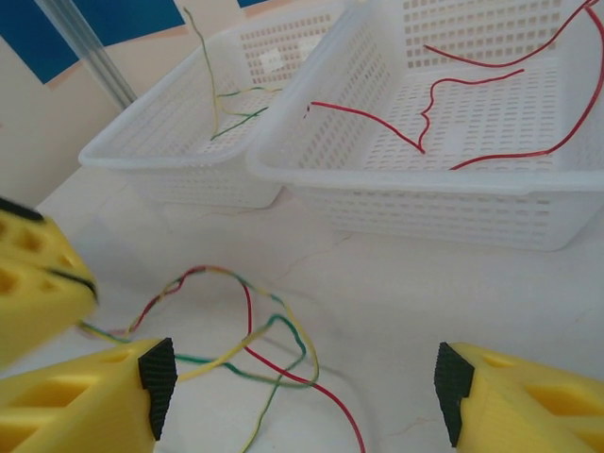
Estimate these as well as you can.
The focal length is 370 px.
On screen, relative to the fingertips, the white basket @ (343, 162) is higher.
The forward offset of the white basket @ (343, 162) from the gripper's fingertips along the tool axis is 12 inches.
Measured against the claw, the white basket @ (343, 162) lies right.
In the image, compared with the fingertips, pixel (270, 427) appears lower.
